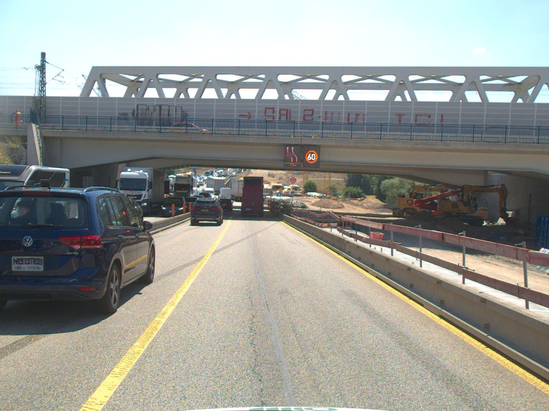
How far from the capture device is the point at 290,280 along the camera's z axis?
35.7 ft

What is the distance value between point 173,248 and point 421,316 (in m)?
11.1

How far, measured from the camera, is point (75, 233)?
612cm

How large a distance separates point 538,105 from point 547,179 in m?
8.63

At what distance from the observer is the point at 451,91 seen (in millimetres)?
66548

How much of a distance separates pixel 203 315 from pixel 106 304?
1.40 meters

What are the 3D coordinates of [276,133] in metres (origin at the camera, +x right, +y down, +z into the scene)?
(0.17, -6.09, 48.69)

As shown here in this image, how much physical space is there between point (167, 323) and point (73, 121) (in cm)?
6106

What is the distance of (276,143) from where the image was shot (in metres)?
45.6

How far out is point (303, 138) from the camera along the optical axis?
55.3 meters

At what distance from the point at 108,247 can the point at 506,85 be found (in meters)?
66.1

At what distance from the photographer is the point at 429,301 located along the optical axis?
827 centimetres

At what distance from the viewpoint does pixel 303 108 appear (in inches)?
2291

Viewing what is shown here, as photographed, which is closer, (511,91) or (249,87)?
(511,91)

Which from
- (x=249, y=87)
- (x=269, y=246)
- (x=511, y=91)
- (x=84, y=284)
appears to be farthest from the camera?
(x=249, y=87)

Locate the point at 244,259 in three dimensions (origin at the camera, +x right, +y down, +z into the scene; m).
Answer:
(-0.81, 1.37, 14.72)

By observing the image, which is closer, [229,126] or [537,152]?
[537,152]

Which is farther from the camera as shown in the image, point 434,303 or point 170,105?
point 170,105

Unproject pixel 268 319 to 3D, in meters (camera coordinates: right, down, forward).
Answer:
(-0.08, 1.43, 7.27)

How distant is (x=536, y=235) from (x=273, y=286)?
39392mm

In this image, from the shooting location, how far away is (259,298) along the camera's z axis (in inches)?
347

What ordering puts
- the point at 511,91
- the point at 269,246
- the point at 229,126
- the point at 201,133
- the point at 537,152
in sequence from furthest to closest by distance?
the point at 511,91
the point at 229,126
the point at 201,133
the point at 537,152
the point at 269,246

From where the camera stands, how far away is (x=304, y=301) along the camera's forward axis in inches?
344
